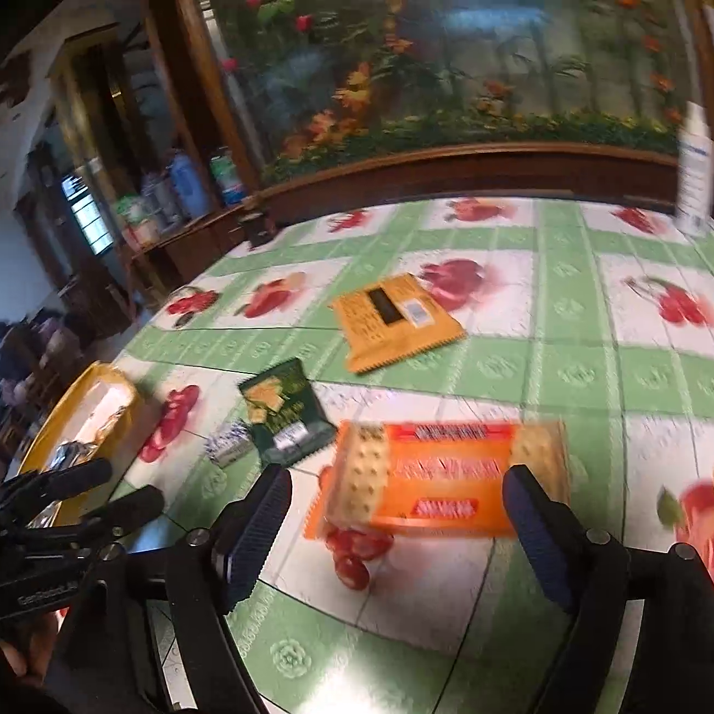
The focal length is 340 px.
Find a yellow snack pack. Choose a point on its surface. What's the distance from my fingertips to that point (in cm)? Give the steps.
Where the fingertips would meet: at (397, 471), depth ≈ 12.9 cm
Yellow snack pack: at (390, 321), depth ≈ 23.2 cm
Ahead = object depth - fingertip depth = 23.2 - 12.9 = 10.3 cm
Right of the fingertips ≈ -0.4 cm
Down from the fingertips ≈ -7.6 cm
Straight-line distance = √(ahead² + right² + down²) = √(10.3² + (-0.4)² + (-7.6)²) = 12.8 cm
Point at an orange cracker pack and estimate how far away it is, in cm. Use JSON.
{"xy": [412, 479], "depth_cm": 14.2}
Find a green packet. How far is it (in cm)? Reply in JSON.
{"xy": [290, 427], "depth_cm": 19.6}
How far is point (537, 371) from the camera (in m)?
0.19
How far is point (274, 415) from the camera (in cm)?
20.7
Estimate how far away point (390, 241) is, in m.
0.38
